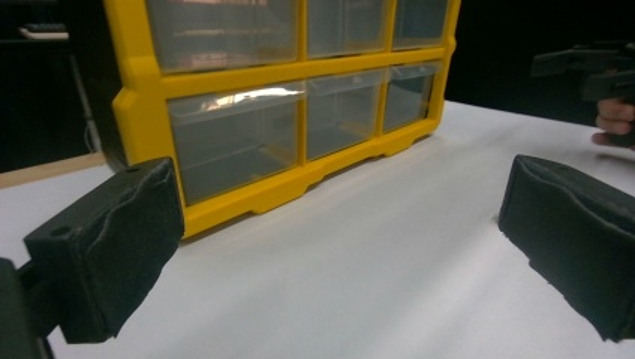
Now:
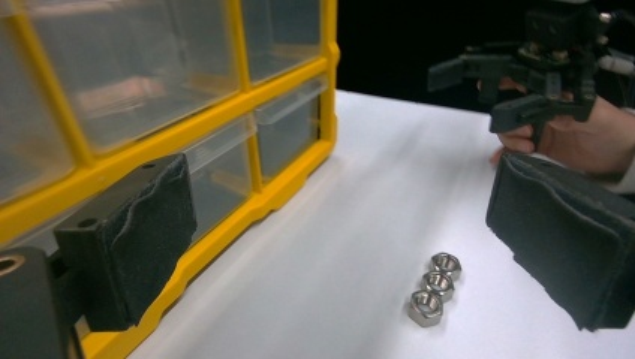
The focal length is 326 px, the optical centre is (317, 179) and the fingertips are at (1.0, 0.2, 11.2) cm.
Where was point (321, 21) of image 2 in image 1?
[445, 19]
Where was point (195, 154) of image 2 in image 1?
[353, 79]
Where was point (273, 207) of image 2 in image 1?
[386, 151]
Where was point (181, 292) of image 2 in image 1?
[321, 179]
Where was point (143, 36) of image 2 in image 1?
out of view
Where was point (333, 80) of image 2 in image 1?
[447, 66]
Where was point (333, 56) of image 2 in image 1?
[450, 46]
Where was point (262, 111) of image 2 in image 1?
[396, 69]
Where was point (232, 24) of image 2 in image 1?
[389, 2]
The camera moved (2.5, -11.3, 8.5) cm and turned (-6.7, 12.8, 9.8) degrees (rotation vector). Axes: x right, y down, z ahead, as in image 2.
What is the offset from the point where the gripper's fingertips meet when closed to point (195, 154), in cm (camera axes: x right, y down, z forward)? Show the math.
In image 1: (353, 79)
Lens distortion: small
Corrected for the turn = (353, 79) rotated by (6.7, -12.8, -9.8) degrees = (258, 36)
Shift in y = 36 - 154 = -118 px
Pixels from centre = 36 - 179 = -143 px
Depth = (focal length * move down - pixels from centre * move ahead) / shift = (326 * (-11.3) - (-143) * 8.5) / (-118) = (-3683.8 - (-1215.5)) / (-118) = -2468.3 / (-118) = 20.9 cm
Right of the camera = (x - centre x) * depth / focal length = (195 - 317) * 20.9 / 326 = -7.8 cm
Down from the camera = (y - centre y) * depth / focal length = (154 - 179) * 20.9 / 326 = -1.6 cm
From the fingertips = (right, down, depth) - fingertips = (-7.8, -1.6, 20.9) - (1.0, 0.2, 11.2) = (-8.8, -1.8, 9.7) cm
Between the fingers? no
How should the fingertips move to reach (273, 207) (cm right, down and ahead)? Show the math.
In image 1: (386, 151)
Lens distortion: small
Corrected for the turn = (386, 151) rotated by (6.7, -12.8, -9.8) degrees = (304, 108)
Shift in y = 108 - 207 = -99 px
Pixels from centre = 108 - 179 = -71 px
Depth = (focal length * move down - pixels from centre * move ahead) / shift = (326 * (-11.3) - (-71) * 8.5) / (-99) = (-3683.8 - (-603.5)) / (-99) = -3080.3 / (-99) = 31.1 cm
Right of the camera = (x - centre x) * depth / focal length = (273 - 317) * 31.1 / 326 = -4.2 cm
Down from the camera = (y - centre y) * depth / focal length = (207 - 179) * 31.1 / 326 = 2.7 cm
From the fingertips = (right, down, depth) - fingertips = (-4.2, 2.7, 31.1) - (1.0, 0.2, 11.2) = (-5.2, 2.5, 19.9) cm
Between the fingers? no
